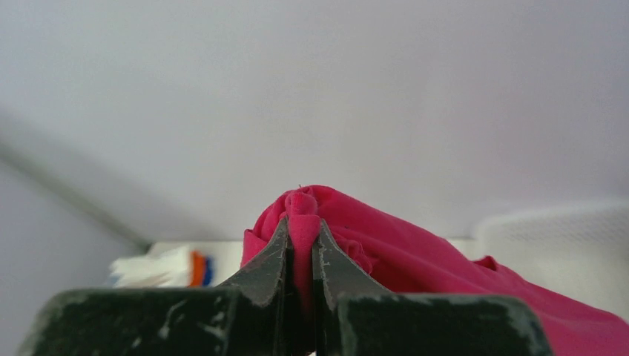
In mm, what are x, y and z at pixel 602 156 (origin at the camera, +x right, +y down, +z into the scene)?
(364, -30, 400)

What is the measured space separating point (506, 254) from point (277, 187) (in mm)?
428

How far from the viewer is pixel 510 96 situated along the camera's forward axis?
0.37m

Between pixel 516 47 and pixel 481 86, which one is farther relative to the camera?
pixel 481 86

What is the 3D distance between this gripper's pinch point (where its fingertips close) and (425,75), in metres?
0.30

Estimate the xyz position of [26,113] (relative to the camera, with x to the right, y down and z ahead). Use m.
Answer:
(-0.587, -0.135, 0.644)

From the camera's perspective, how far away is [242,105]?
485 mm

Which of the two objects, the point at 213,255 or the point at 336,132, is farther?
the point at 213,255

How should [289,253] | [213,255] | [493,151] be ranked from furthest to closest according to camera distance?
[213,255] > [493,151] > [289,253]

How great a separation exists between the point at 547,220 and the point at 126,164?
0.81 metres

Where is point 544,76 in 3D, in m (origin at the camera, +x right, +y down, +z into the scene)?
(0.247, -0.112, 0.342)

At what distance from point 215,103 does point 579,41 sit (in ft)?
1.48

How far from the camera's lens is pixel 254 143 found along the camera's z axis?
54.5cm

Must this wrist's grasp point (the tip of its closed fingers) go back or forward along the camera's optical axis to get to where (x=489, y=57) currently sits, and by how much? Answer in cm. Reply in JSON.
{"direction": "forward", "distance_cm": 19.2}

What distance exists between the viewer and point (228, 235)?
0.85 m

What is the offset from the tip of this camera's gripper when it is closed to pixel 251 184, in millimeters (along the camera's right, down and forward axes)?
(-122, -12, 494)

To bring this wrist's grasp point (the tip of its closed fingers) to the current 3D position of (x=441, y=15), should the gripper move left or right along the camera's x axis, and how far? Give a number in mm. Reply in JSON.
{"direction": "right", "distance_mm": 132}

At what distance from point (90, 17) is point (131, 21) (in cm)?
6.4

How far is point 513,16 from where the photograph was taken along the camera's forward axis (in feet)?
1.00

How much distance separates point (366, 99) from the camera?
42.1 centimetres

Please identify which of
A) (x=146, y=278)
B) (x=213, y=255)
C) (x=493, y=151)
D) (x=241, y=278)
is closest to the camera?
(x=241, y=278)

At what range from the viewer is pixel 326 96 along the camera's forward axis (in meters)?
0.43

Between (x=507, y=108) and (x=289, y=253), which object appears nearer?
(x=289, y=253)

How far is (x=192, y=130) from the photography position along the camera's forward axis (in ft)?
1.84

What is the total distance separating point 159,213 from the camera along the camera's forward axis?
85.1 cm

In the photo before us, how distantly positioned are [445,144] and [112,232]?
2.980ft

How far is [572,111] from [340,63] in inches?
10.79
